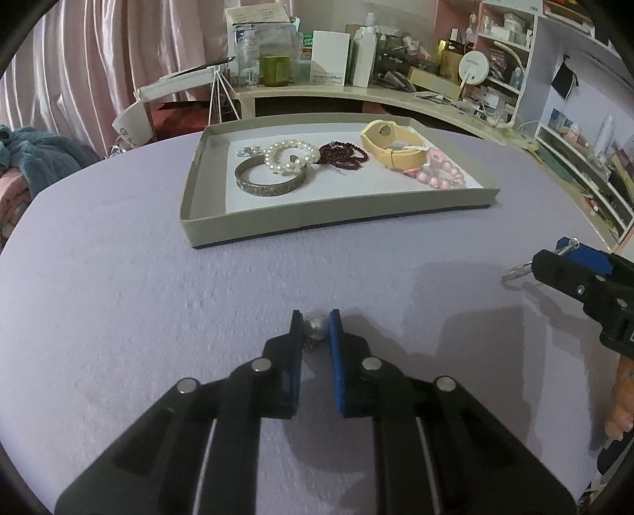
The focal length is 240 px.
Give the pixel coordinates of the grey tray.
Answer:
(337, 216)

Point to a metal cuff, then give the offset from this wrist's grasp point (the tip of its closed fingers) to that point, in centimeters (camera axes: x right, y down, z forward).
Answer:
(269, 182), offset (-4.3, -10.5, 8.4)

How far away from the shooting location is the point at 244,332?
0.13m

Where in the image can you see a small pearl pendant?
[316, 327]

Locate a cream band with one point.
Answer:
(394, 149)

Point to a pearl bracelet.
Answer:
(291, 158)

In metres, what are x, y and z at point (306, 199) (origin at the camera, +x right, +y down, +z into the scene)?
(-0.008, -0.051, 0.201)

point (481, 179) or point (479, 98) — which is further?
point (479, 98)

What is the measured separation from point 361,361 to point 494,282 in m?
0.15

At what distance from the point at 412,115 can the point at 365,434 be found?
775mm

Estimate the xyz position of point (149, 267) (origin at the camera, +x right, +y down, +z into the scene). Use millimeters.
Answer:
(-122, 6, 149)

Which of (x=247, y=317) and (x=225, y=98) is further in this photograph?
(x=225, y=98)

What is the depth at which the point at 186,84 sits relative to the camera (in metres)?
0.41

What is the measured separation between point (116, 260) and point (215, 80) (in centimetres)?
52.1

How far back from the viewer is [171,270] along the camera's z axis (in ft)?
0.49

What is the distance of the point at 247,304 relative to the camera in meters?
0.14

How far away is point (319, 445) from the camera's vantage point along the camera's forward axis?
9.1cm

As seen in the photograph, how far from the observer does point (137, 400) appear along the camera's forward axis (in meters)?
0.09

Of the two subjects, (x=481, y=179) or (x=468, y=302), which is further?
(x=481, y=179)

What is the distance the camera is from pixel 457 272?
0.529 ft

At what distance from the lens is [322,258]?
0.535 ft

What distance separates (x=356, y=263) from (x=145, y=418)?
0.476ft
